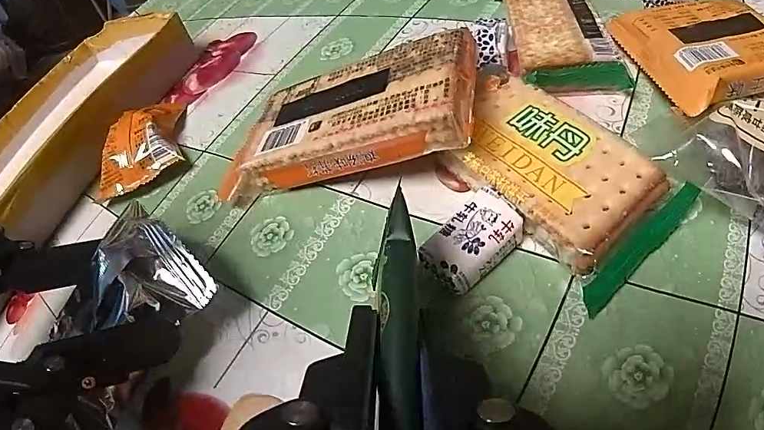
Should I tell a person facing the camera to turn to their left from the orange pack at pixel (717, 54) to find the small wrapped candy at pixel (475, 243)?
No
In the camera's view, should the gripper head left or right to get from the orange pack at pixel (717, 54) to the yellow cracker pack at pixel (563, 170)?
Left
